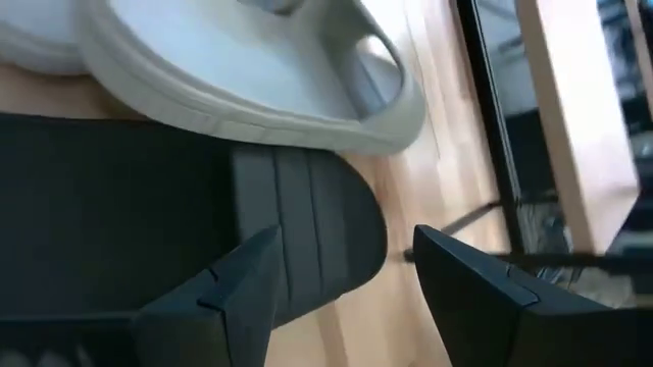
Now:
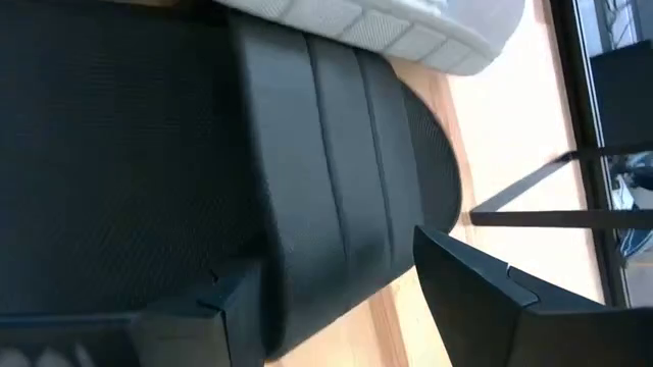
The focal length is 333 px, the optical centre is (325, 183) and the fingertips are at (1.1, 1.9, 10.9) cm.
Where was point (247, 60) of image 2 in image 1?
[235, 166]
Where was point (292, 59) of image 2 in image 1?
[262, 162]
